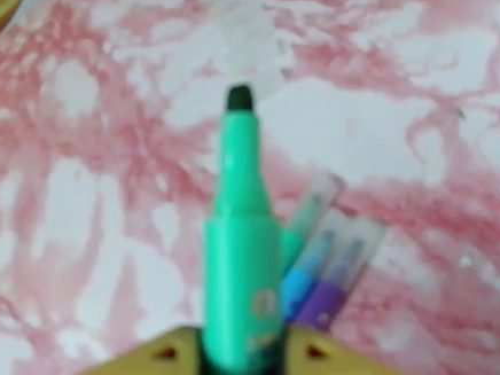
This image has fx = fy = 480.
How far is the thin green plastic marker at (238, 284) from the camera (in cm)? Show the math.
Physical span ≈ 1.3 cm
Opposite edges: (205, 284), (279, 284)
Span in pixels = 279 − 205 = 74 px
Distance = focal length × physical span ÷ span in pixels = 480 × 1.3 ÷ 74 = 8.4 cm
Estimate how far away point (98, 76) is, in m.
0.387
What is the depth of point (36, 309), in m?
0.268
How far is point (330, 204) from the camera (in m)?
0.246
